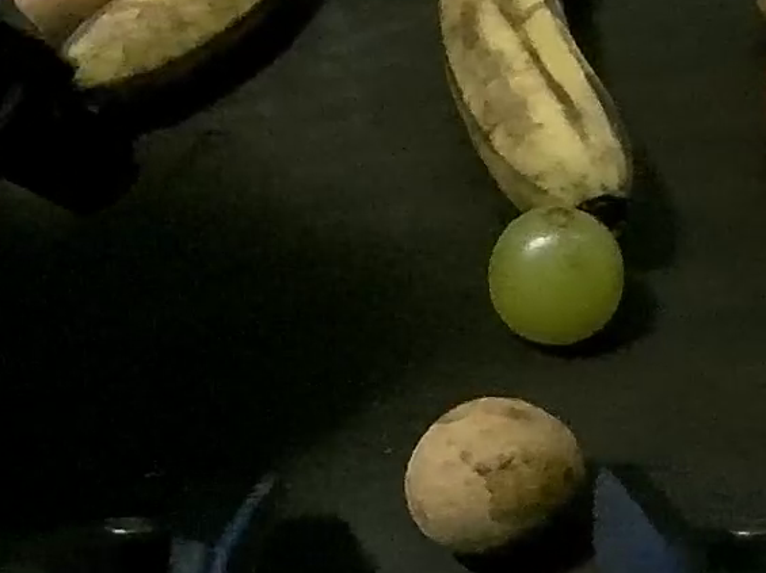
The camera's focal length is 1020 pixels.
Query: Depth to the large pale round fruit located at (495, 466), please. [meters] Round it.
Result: ~0.15 meters
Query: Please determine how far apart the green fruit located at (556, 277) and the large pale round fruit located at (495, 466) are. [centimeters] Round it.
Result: ~5 centimeters
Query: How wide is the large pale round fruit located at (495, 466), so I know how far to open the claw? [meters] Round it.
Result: ~0.03 meters
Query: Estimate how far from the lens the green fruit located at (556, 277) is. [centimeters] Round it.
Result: ~19 centimeters
